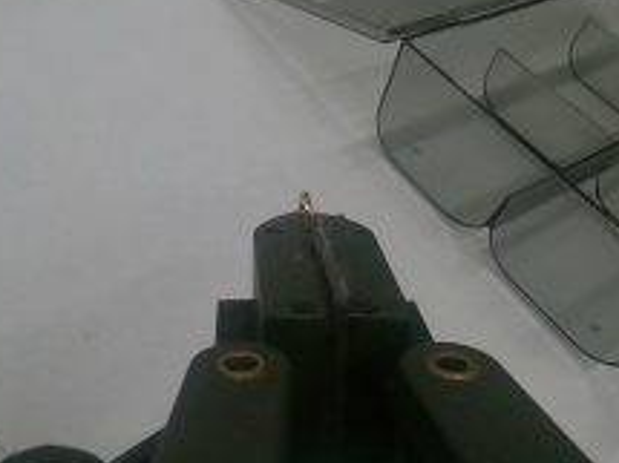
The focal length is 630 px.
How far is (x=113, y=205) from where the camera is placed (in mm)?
201

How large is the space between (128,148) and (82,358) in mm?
84

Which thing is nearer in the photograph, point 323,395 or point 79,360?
point 323,395

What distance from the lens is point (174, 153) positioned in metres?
0.222

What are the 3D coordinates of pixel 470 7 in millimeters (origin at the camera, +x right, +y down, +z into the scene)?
(58, -81, 238)

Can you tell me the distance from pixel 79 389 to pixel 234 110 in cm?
12.6

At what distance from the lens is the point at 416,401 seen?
0.071 metres

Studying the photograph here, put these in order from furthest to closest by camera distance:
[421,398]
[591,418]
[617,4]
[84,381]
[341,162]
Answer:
[617,4], [341,162], [591,418], [84,381], [421,398]

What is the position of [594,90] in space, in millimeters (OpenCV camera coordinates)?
(129, -64, 303)

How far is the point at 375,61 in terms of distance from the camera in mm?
283

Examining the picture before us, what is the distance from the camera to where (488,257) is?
22.3 cm

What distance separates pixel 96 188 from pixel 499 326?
0.456 feet

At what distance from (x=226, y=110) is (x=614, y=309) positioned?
0.154 meters

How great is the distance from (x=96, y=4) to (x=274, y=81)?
0.087 meters

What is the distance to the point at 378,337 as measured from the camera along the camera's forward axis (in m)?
0.086

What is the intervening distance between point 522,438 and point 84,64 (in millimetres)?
226

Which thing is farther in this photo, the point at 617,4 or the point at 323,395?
the point at 617,4

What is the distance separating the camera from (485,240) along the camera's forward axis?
0.228 metres

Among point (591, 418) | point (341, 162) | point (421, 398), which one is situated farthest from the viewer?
point (341, 162)

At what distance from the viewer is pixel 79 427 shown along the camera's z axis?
6.03 inches

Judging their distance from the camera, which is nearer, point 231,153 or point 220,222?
point 220,222

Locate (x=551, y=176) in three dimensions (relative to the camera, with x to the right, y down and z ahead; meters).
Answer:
(0.069, -0.016, 0.190)

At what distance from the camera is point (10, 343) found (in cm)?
16.2
